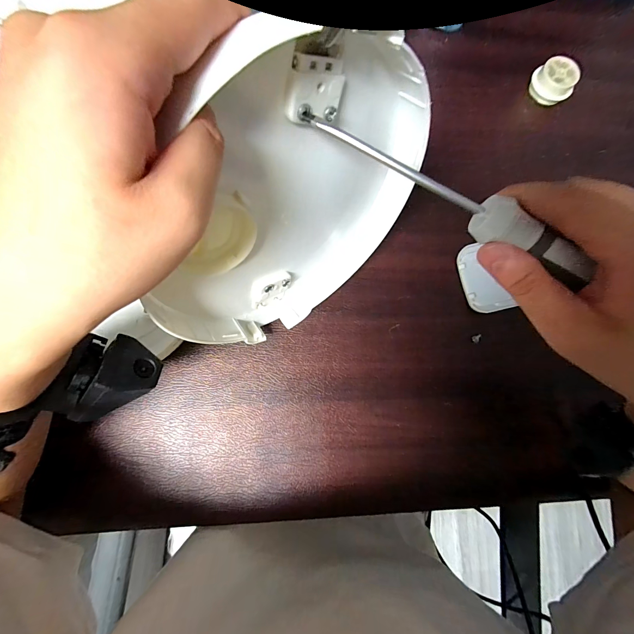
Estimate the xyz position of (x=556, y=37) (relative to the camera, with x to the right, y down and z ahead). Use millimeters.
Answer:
(298, -348, 384)

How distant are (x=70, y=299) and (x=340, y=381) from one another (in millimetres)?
236

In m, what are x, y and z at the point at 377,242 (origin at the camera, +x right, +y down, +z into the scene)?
(0.055, -0.068, 0.281)

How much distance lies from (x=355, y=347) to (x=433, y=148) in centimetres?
25.0

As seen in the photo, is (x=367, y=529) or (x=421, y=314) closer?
(x=421, y=314)

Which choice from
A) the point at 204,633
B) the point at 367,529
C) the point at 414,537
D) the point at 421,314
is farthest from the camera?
the point at 414,537

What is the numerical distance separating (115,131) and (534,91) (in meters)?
0.471

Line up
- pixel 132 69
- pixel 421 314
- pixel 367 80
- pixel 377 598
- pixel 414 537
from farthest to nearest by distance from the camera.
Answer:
pixel 414 537 → pixel 421 314 → pixel 377 598 → pixel 367 80 → pixel 132 69

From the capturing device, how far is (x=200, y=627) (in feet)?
0.660

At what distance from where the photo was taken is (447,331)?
0.317 m

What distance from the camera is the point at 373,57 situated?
163 mm

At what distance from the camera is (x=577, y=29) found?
0.378m

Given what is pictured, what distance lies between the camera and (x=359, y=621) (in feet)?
0.671

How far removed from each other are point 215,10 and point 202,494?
0.320 meters

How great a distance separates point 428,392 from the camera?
310 mm

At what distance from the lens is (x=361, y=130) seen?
19.9 centimetres

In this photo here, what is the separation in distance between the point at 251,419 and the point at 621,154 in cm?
54.3

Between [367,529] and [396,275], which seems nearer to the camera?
[396,275]

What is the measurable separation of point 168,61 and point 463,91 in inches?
15.86

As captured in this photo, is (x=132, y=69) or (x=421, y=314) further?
(x=421, y=314)

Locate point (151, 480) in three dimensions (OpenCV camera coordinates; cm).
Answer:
(-14.7, 14.5, 27.3)

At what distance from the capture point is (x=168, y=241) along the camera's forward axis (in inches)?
3.97

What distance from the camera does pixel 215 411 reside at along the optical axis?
0.287m
